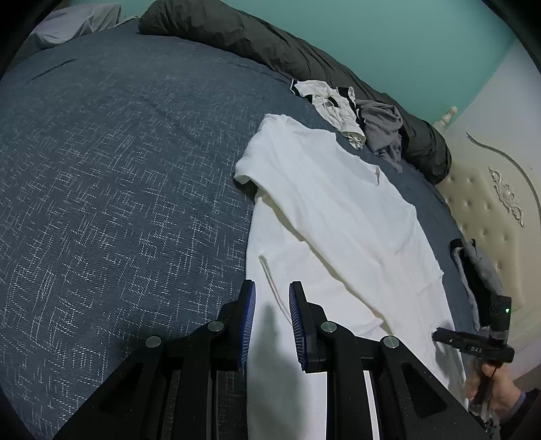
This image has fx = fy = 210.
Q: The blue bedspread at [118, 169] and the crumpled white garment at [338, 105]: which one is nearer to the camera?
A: the blue bedspread
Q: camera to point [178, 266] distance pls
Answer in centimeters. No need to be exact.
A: around 13 centimeters
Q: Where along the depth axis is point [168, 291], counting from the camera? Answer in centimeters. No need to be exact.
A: around 12 centimeters
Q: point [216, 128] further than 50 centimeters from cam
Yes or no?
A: no
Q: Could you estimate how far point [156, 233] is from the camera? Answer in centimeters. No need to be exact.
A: around 14 centimeters
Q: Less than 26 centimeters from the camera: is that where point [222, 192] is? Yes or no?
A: yes
